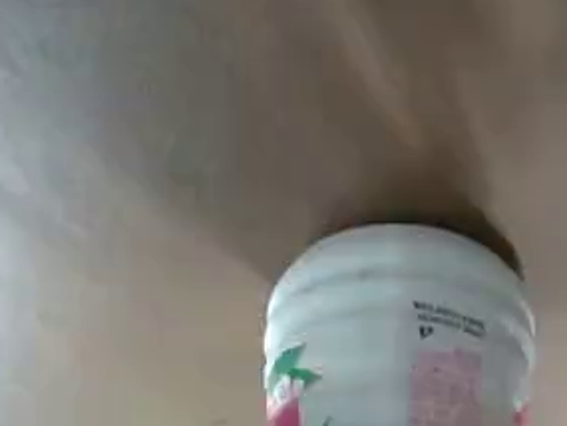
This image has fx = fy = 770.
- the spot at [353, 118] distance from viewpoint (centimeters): 15
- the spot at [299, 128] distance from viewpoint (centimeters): 16
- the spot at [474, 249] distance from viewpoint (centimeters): 16
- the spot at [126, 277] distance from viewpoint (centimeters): 22
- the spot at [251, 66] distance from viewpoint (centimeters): 15
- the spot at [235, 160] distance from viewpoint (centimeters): 17
